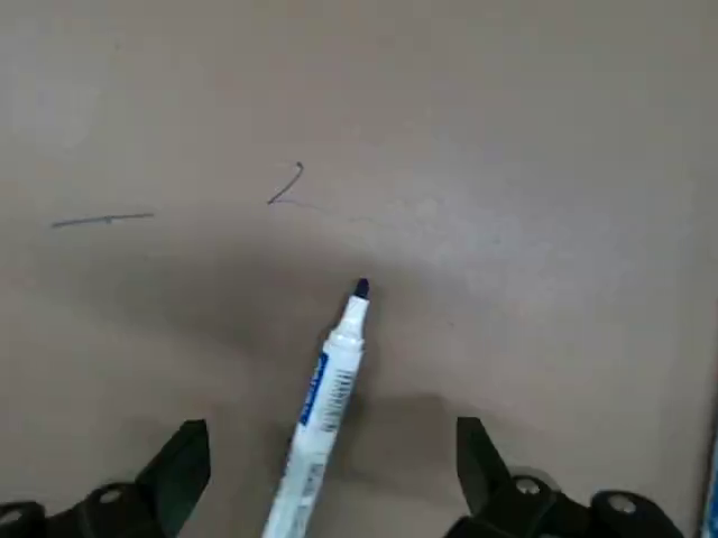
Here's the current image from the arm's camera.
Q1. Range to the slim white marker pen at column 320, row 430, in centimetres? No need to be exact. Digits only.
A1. 16

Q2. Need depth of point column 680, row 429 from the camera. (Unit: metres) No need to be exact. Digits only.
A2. 0.16

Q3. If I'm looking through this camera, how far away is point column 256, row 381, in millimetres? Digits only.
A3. 171

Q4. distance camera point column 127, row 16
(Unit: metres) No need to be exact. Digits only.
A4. 0.17

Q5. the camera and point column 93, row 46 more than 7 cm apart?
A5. yes

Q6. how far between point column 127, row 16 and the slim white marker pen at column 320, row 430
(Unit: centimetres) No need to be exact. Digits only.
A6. 18

